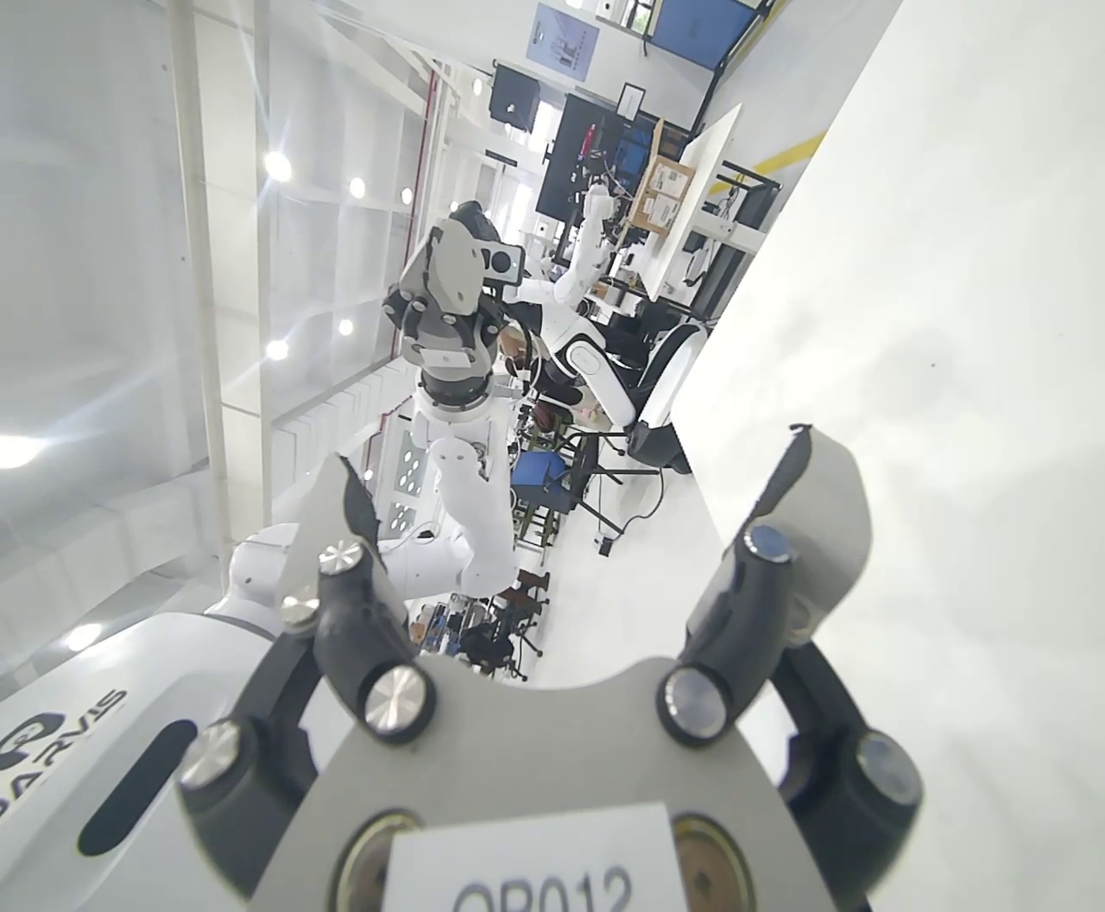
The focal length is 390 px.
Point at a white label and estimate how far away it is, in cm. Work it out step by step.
Position in the image: (611, 859)
Opposite edges: (390, 857), (676, 857)
Apparent span = 676 − 390 = 286 px
Physical span ≈ 3.5 cm
Depth = focal length × physical span ÷ apparent span = 390 × 3.5 ÷ 286 = 4.8 cm
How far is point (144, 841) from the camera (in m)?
0.235
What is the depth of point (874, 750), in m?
0.065
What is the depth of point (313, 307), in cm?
392.9
